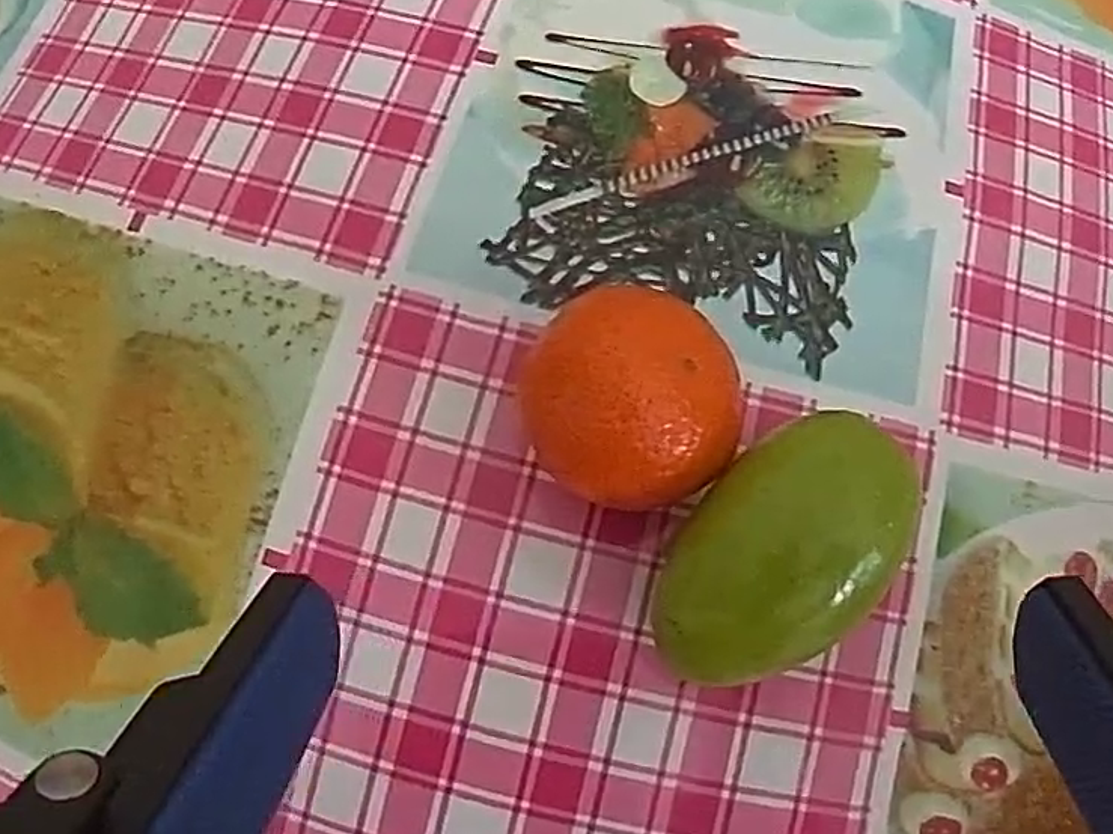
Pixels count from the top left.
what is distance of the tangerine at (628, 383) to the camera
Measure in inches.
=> 6.0 in
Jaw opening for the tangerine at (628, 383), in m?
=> 0.038 m
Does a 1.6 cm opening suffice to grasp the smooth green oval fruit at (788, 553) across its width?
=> No
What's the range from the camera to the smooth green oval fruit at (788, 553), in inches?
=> 5.9 in
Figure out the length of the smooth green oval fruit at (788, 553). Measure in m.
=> 0.055 m
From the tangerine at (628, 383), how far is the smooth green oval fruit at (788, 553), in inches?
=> 1.5 in
